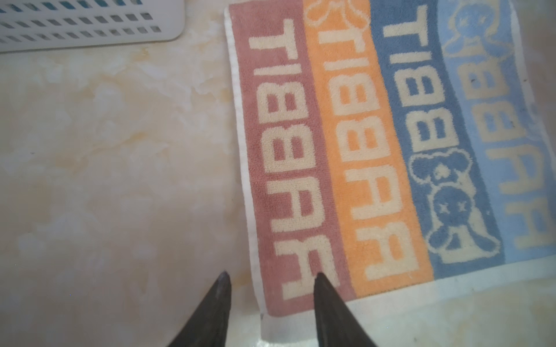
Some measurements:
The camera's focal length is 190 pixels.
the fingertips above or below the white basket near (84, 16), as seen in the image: Below
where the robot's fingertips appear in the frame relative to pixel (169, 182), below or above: Below
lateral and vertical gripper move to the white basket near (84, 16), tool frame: Left 0.131 metres, up 0.119 metres
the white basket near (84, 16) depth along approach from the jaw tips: 0.111 metres
